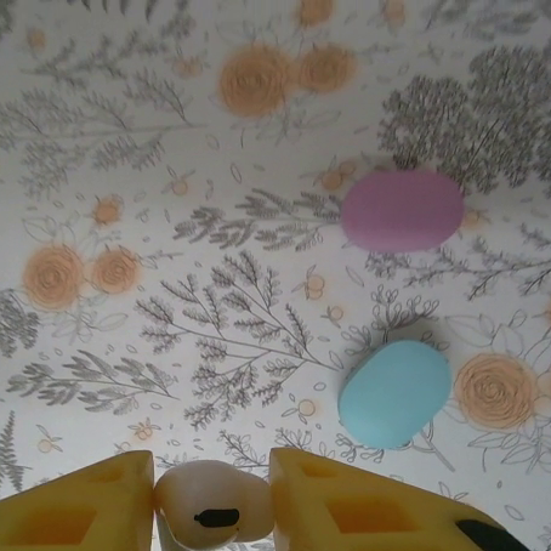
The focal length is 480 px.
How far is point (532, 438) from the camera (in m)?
0.240
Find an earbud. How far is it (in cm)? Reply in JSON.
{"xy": [211, 504], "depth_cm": 8.4}
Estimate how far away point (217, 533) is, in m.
0.082
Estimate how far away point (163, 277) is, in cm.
28.6
